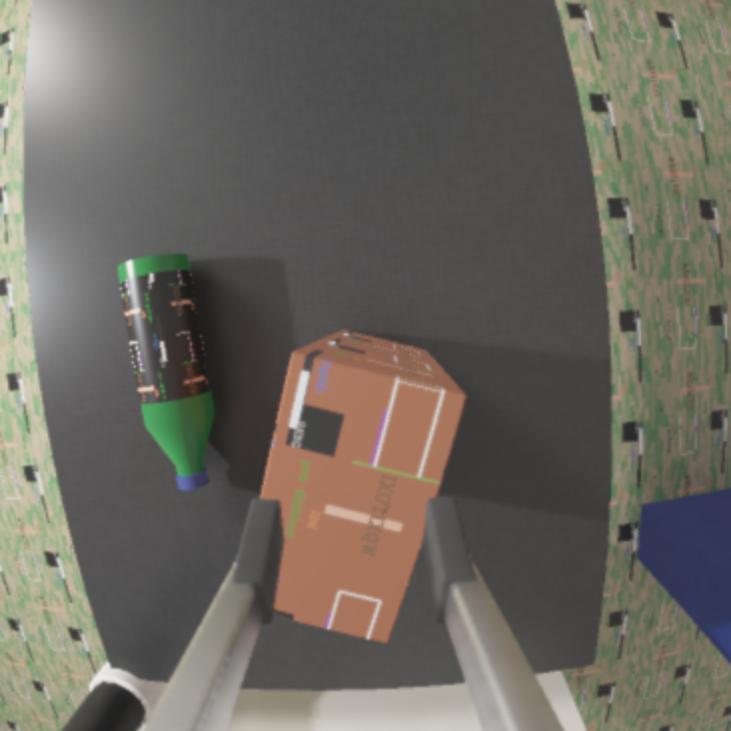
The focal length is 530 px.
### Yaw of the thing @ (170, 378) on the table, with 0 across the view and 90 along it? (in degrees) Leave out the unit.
81

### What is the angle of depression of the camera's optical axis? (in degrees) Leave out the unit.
83

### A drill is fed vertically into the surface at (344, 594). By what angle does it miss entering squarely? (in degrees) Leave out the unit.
0

